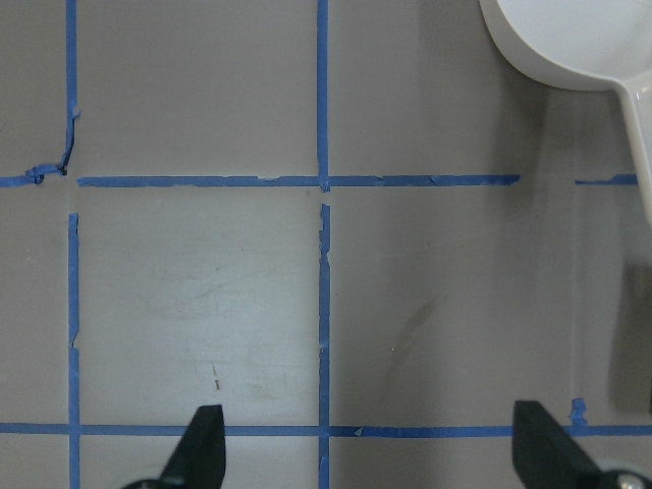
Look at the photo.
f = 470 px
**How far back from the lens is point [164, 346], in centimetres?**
roughly 45.1 centimetres

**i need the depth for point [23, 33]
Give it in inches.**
roughly 17.6 inches

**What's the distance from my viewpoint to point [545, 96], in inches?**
roughly 17.4 inches

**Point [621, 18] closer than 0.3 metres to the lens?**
nope

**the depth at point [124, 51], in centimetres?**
roughly 44.7 centimetres

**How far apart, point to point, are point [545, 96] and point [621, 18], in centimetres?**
roughly 10.0 centimetres

